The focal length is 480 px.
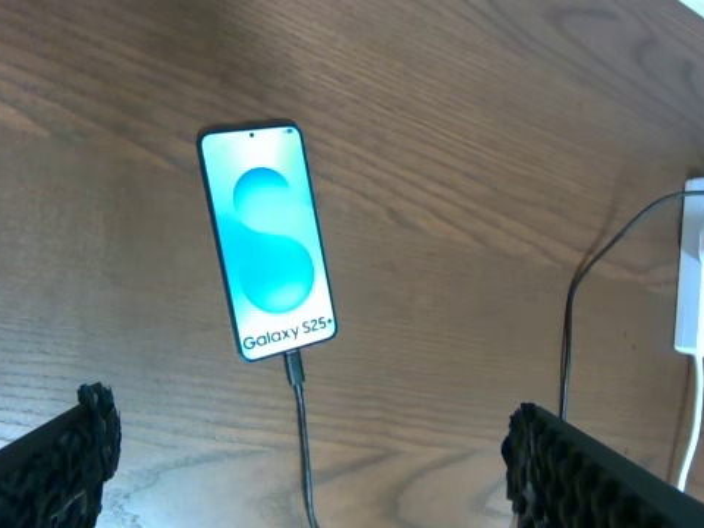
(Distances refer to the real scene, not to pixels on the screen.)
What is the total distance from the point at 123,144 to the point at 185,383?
15.8 centimetres

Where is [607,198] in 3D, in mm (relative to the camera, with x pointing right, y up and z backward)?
(268, 69, -523)

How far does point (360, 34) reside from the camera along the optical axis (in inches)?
14.76

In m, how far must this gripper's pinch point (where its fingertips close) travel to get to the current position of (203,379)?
0.24

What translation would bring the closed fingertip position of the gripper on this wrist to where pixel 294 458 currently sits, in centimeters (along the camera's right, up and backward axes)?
(-3.4, -10.7, -24.7)

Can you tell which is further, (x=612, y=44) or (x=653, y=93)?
(x=653, y=93)

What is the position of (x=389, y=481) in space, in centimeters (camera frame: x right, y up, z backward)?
(2.9, -17.3, -38.1)

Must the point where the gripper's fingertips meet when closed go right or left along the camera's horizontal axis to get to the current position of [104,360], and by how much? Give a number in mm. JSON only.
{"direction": "left", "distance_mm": 143}

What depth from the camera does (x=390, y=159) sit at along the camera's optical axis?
0.39 m

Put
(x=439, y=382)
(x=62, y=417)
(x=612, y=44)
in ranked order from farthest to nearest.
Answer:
(x=612, y=44)
(x=439, y=382)
(x=62, y=417)

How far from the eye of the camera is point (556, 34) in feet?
1.60

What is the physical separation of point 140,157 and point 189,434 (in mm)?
183

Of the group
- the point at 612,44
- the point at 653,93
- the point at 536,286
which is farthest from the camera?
the point at 653,93

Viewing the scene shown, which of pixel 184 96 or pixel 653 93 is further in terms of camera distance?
pixel 653 93

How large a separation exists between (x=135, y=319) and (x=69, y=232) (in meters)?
0.07

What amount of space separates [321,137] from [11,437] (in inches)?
10.98

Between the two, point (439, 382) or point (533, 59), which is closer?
point (439, 382)

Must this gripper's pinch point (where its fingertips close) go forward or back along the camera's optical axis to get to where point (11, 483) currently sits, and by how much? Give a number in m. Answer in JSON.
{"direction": "back", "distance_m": 0.031}

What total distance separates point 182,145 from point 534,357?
1.195 feet

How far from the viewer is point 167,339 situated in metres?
0.30

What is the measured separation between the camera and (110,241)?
28.3 centimetres

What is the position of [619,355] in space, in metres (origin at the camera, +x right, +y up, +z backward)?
(0.283, -0.098, -0.528)

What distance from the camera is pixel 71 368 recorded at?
0.889 feet

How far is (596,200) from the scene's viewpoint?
0.51 metres

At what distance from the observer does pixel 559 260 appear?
484 millimetres

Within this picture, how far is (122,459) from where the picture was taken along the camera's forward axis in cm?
28.4

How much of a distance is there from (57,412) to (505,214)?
38.5 cm
